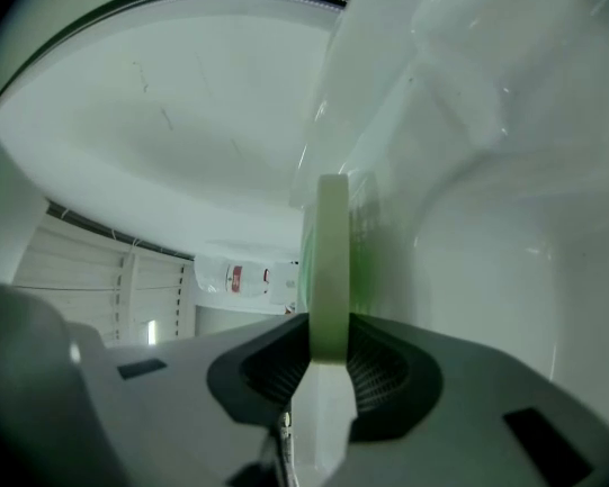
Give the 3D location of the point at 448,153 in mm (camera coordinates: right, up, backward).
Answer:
(76, 48, -64)

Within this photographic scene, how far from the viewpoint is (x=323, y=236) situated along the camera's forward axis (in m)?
0.107

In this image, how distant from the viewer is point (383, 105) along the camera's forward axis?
0.308 ft

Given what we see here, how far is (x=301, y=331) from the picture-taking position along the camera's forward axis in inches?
3.84

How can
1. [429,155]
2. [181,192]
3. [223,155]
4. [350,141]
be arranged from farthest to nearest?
1. [181,192]
2. [223,155]
3. [350,141]
4. [429,155]

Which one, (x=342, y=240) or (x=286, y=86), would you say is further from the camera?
(x=286, y=86)

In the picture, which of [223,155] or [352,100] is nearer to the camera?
[352,100]

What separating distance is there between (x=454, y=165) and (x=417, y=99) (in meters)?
0.048

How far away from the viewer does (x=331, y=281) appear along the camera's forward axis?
0.335 ft

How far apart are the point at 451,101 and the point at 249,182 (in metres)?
0.324

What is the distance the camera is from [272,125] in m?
0.175

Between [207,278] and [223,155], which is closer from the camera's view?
[223,155]

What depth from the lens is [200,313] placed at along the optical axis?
356.5cm

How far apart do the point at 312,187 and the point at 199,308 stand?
4435mm

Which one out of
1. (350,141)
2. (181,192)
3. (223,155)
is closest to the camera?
(350,141)

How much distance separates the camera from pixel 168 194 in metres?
0.382

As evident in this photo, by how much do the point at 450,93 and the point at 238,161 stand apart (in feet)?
0.915

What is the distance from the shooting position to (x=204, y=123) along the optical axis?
0.568 feet

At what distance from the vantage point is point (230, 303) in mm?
3547

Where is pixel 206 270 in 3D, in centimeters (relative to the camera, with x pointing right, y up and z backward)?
(-73.0, -20.6, -119.6)

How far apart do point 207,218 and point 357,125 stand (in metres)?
0.539

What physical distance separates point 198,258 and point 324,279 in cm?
139.2

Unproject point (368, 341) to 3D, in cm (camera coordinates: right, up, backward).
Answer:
(3.2, -5.2, -7.9)
